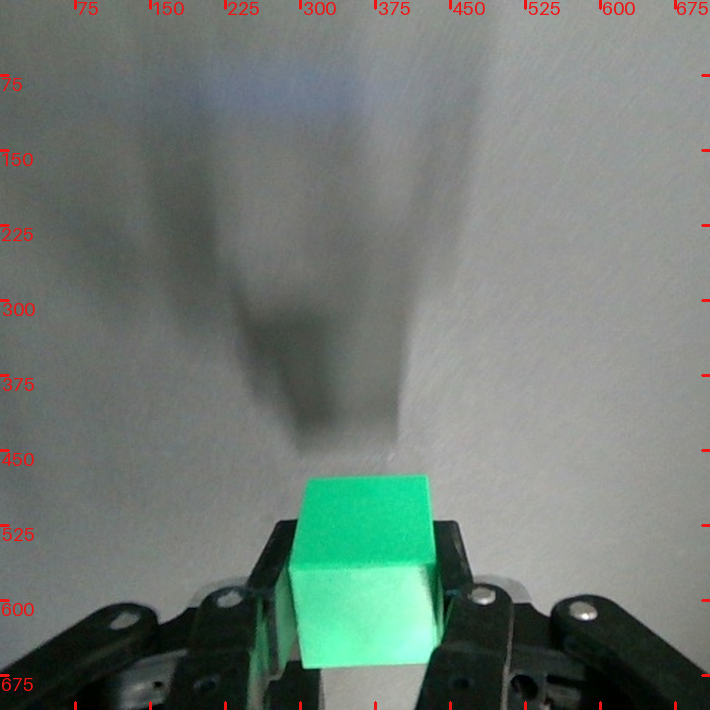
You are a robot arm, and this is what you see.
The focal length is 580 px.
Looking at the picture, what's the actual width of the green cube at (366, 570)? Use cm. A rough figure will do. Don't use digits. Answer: Three centimetres.
